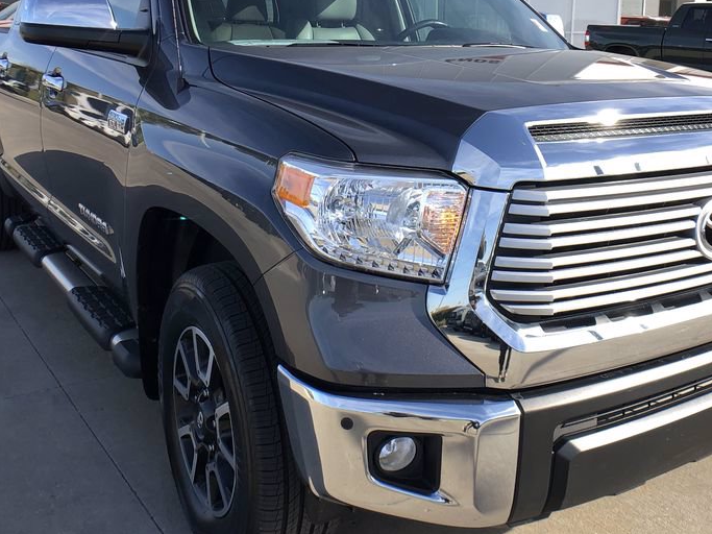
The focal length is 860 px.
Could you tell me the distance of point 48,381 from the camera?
149 inches

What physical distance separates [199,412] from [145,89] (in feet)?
3.47

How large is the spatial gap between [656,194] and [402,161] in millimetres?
632

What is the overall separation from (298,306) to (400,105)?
0.54m

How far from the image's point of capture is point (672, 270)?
212 centimetres

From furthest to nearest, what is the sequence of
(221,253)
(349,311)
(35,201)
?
(35,201)
(221,253)
(349,311)

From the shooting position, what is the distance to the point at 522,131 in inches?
75.5

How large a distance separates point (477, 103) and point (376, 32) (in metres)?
1.36

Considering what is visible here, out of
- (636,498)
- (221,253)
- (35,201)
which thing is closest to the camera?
(221,253)

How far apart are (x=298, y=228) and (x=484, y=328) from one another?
48cm

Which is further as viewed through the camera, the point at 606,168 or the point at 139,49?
the point at 139,49

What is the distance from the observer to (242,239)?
2165mm

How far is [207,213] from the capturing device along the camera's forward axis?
2.32 m

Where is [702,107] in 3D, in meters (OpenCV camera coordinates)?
(0.91, -0.42, 2.20)

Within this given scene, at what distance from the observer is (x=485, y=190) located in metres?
1.88

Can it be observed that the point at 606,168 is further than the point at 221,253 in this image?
No

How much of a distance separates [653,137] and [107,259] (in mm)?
2051

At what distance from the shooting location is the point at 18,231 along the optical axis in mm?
4662

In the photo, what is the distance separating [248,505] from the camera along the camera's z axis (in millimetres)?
2254

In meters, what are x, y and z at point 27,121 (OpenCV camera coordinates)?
(-1.59, -0.71, 4.21)

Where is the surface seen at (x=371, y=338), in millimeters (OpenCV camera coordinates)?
(36, 152, 1902)

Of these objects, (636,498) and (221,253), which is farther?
(636,498)

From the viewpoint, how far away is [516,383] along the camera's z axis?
1926 millimetres
